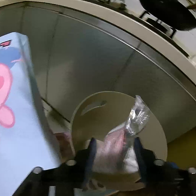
[request] For point (83, 176) and point (125, 33), whose distance to the camera is larger? Use a full sentence.
[reply] Of point (83, 176) and point (125, 33), the camera is farther from point (125, 33).
[request] how much deeper in the frame is the beige round trash bin at (101, 111) than point (41, 143)
Use a full sentence.
[reply] The beige round trash bin at (101, 111) sits deeper in the scene than point (41, 143), by 164 mm.
[request] Give me the range from the camera to point (108, 126). Use a full sentence.
[reply] The distance between the lens and point (108, 126) is 306 mm.
[request] Give me the range from the camera to point (186, 134). Use a full sentence.
[reply] Measured from the camera, point (186, 134) is 382 mm away.
